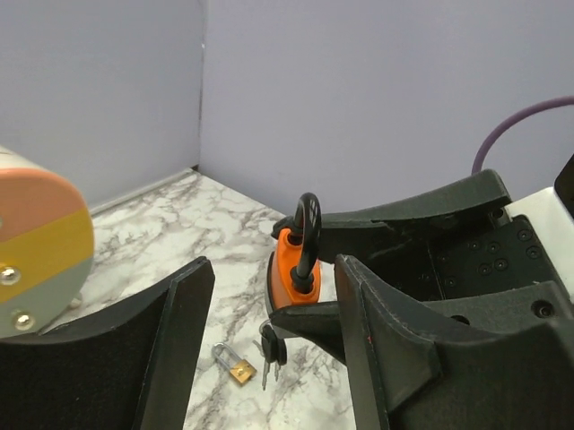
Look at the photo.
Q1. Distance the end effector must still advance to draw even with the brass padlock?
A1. 7.0 cm

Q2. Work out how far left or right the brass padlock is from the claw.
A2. left: 5.9 cm

